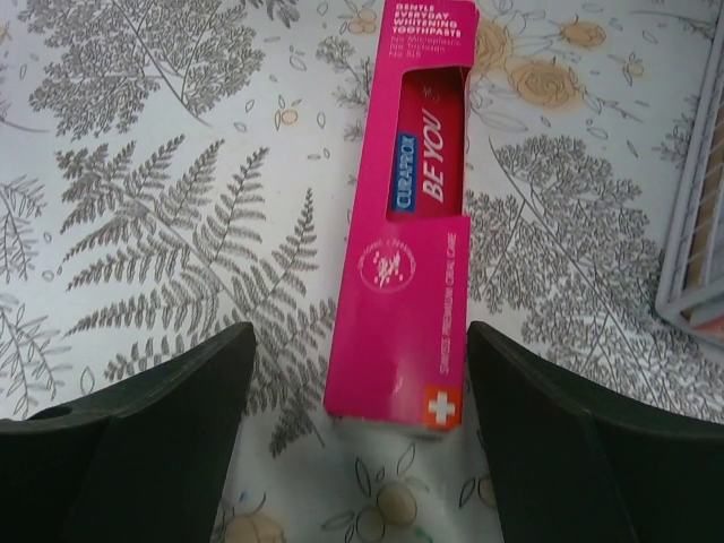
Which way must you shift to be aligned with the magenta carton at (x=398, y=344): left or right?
right

